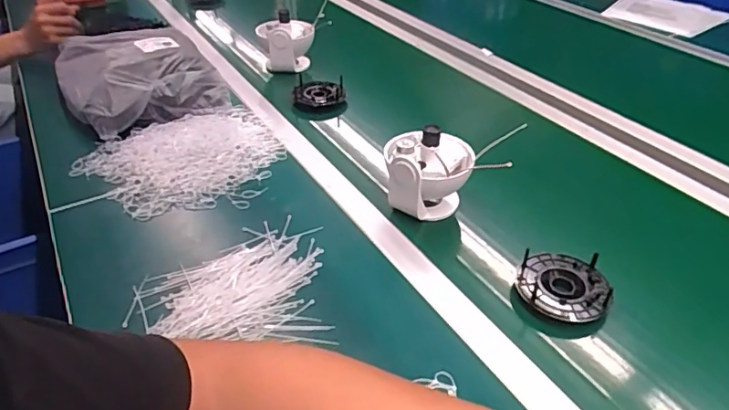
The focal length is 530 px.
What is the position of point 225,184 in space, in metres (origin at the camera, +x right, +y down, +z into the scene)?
(-0.198, -0.029, 0.758)

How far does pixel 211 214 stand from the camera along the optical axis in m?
0.72

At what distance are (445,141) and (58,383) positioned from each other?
0.55m

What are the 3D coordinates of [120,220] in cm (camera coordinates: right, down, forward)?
(-32.5, 2.1, 71.0)

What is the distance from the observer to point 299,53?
1.08 m

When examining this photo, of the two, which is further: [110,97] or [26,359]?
[110,97]

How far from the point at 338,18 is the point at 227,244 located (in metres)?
0.61

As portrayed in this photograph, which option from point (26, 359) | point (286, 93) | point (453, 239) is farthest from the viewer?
point (286, 93)

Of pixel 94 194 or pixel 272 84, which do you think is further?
pixel 272 84

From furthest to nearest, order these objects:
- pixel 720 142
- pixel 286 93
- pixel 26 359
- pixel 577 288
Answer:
pixel 720 142, pixel 286 93, pixel 577 288, pixel 26 359

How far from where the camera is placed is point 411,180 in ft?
2.19

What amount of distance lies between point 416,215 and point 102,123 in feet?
1.73

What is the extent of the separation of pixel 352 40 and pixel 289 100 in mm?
237

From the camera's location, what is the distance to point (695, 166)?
0.87 m

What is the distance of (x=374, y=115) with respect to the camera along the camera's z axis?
130.4 centimetres

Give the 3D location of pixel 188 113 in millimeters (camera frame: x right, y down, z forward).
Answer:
(-298, -154, 897)

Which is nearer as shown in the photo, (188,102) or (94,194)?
(94,194)

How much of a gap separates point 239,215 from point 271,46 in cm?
47.7

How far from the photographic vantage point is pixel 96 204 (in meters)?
0.73

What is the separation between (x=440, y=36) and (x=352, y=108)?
0.866 feet

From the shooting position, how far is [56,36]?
3.508 ft

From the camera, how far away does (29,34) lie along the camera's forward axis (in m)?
1.06

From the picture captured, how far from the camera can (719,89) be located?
215.1 cm
